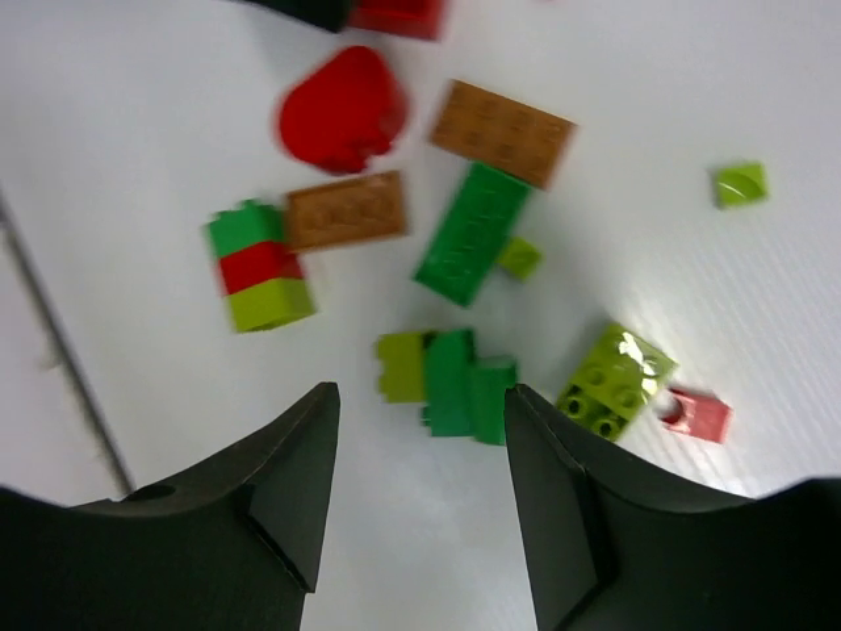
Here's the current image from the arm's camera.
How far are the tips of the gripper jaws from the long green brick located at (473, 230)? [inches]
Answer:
4.6 inches
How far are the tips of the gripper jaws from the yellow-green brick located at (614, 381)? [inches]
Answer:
4.3 inches
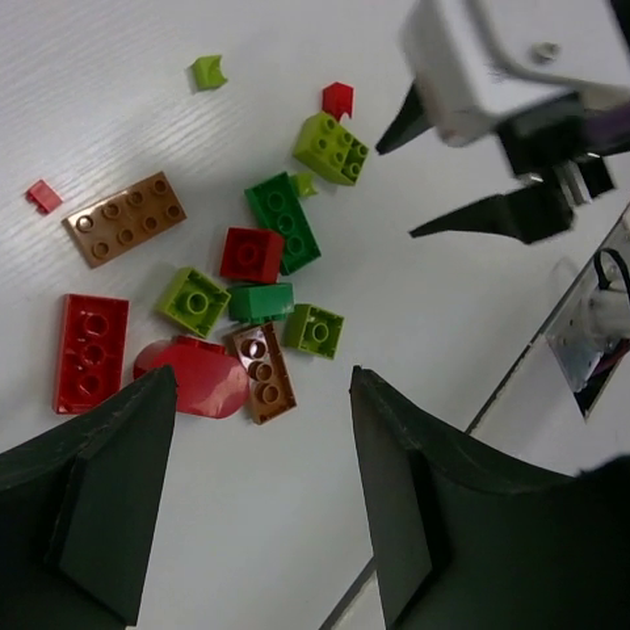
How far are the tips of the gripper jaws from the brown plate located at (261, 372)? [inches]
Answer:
7.9 inches
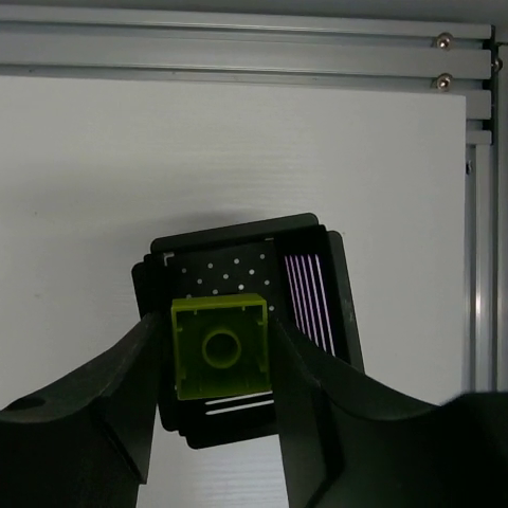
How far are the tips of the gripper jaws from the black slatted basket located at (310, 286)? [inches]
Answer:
2.6 inches
